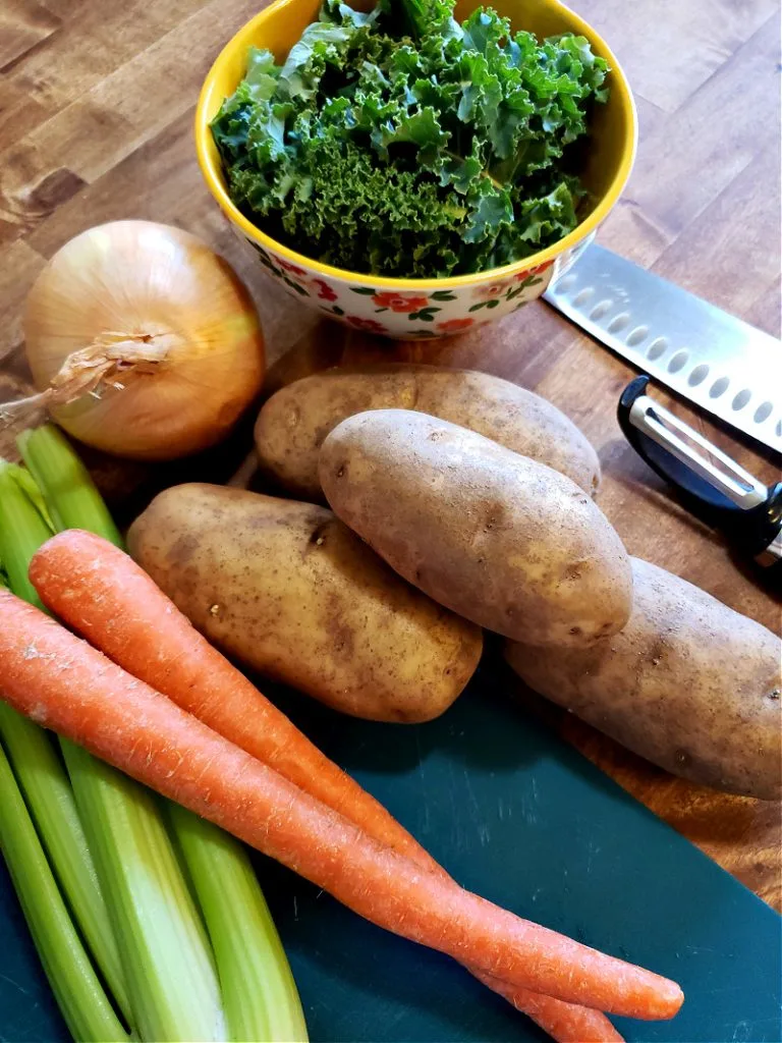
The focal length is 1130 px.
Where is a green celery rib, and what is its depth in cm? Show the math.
Position in the image: (66, 483)
Edges: (29, 431), (116, 546)
Apparent span = sqrt((116 - 29)^2 + (546 - 431)^2) = 144 px
Actual span: about 5.0 cm
Depth = focal length * actual span / apparent span = 1130 * 5.0 / 144 = 39.2 cm
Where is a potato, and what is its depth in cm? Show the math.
Position in the image: (303, 603)
Edges: (144, 512), (460, 691)
Apparent span = sqrt((460 - 144)^2 + (691 - 512)^2) = 363 px
Actual span: about 11.9 cm
Depth = focal length * actual span / apparent span = 1130 * 11.9 / 363 = 37.0 cm
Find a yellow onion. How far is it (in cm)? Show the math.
Position in the image: (143, 340)
Edges: (57, 253), (228, 430)
Apparent span = sqrt((228 - 57)^2 + (430 - 253)^2) = 246 px
Actual span: about 8.3 cm
Depth = focal length * actual span / apparent span = 1130 * 8.3 / 246 = 38.1 cm
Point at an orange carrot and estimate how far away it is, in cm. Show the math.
Position in the image: (191, 669)
Edges: (42, 548), (433, 867)
Apparent span = sqrt((433 - 42)^2 + (867 - 548)^2) = 505 px
Actual span: about 16.6 cm
Depth = focal length * actual span / apparent span = 1130 * 16.6 / 505 = 37.1 cm
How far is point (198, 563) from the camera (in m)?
0.38
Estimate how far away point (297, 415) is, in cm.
39.2
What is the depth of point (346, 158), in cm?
36.4
